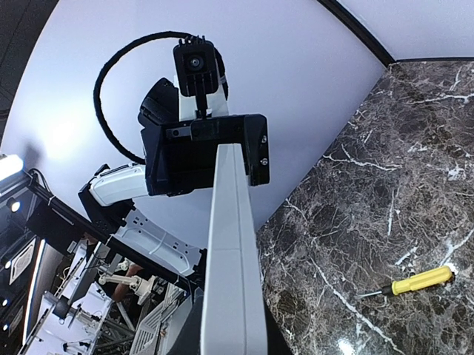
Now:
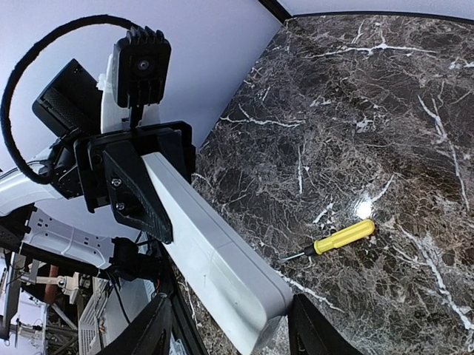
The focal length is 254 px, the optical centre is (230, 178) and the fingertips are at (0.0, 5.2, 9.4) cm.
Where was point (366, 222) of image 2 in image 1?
[444, 269]
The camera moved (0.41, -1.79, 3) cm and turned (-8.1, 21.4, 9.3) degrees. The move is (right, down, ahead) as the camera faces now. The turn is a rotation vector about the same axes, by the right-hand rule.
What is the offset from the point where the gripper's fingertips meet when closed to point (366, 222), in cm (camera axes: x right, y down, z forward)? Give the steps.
In image 1: (444, 269)
Lens distortion: too large to triangulate
Depth by eye ≈ 26.6 cm
Right of the camera ≈ 16.1 cm
Down from the camera ≈ 5.3 cm
Offset = (right, down, depth) - fingertips = (16.1, 5.3, 26.6) - (0.0, 5.2, 9.4) = (16.1, 0.1, 17.2) cm
Would closing now pinch that exact spot? no
